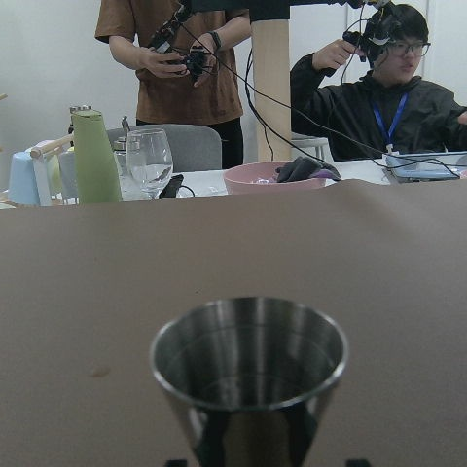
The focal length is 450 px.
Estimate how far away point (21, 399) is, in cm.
27.4
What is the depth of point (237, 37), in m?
1.55
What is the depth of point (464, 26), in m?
2.44
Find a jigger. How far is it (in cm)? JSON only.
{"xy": [247, 369], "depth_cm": 16.3}
